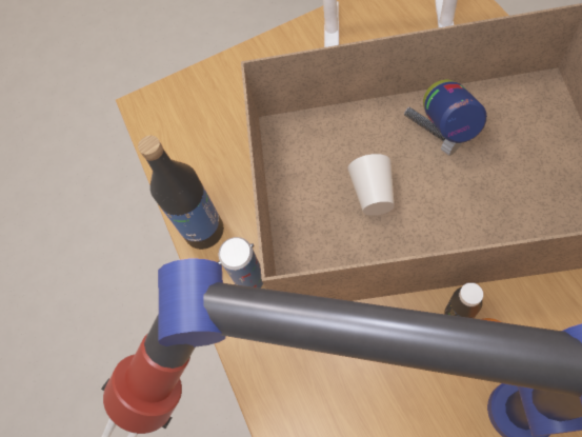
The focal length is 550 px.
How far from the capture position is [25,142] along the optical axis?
86.54 inches

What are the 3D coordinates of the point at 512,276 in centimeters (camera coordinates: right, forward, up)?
(35.7, 90.7, -9.3)

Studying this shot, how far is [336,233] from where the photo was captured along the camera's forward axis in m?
0.979

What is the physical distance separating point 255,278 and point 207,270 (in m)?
0.355

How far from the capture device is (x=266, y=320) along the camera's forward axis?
51.7 cm

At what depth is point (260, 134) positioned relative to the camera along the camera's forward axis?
1.076 metres

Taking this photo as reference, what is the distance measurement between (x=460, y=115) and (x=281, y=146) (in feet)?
1.109

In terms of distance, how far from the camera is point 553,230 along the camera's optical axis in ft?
3.083

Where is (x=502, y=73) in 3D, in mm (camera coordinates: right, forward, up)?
(409, 1062, 281)

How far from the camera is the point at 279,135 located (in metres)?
1.075

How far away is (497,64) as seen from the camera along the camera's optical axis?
1036 millimetres

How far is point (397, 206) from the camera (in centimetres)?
98.7

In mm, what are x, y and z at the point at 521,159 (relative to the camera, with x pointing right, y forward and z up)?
(415, 998, 106)

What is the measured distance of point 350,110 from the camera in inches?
42.53

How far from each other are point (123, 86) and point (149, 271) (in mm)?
835
